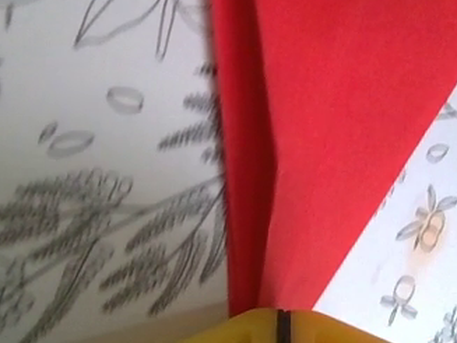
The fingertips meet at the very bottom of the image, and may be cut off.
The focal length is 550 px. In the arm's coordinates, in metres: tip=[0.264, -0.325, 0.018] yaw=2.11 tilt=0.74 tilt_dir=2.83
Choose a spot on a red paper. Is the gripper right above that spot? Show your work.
Red paper: pixel (372, 27)
Where the gripper would land: (270, 329)
Error right in the image ≈ 0.023 m
Error up in the image ≈ 0.055 m
Image right, in the arm's axes = (cos(yaw), sin(yaw)) = (cos(2.11), sin(2.11)) = (-0.513, 0.858)
Image up, in the arm's axes = (-sin(yaw), cos(yaw)) = (-0.858, -0.513)
Move = error right · image right + error up · image up = 0.023 · (-0.513, 0.858) + 0.055 · (-0.858, -0.513) = (-0.059, -0.008) m
Goal = tip + move = (0.264, -0.325) + (-0.059, -0.008) = (0.205, -0.333) m
Length of the move = √((-0.059)² + (-0.008)²) = 0.060 m
Lined up (within 0.02 m)? 0.060 ≥ 0.02, so no
